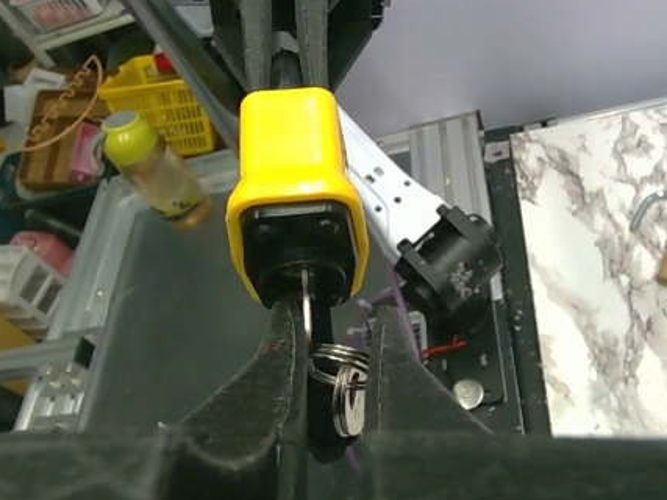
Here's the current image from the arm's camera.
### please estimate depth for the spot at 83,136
198.8 cm.

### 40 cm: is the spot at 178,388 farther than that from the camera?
Yes.

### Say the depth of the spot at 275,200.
12.6 cm.

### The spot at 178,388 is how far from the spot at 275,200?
61.9 cm.

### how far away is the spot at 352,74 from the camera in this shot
74.5 cm.

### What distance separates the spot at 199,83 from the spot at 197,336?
29.7 cm.

